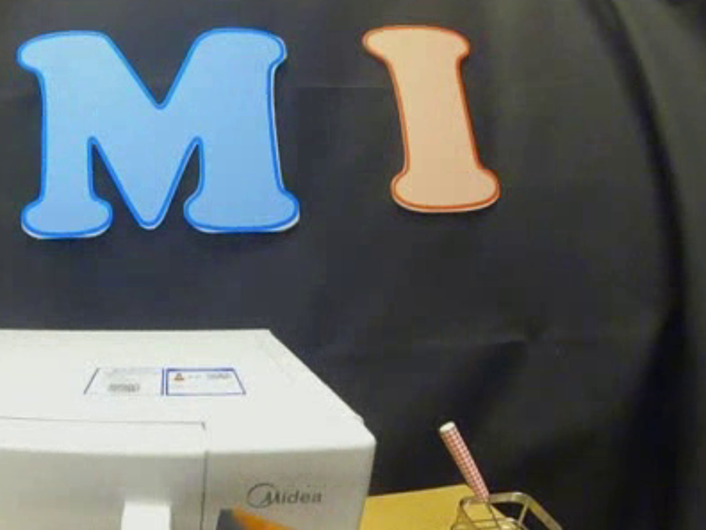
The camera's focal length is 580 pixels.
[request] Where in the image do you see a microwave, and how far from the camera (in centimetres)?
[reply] (x=16, y=505), 19.1 cm
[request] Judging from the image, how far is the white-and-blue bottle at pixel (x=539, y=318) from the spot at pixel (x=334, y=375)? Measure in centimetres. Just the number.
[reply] white-and-blue bottle not visible
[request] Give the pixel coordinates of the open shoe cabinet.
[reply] no open shoe cabinet visible
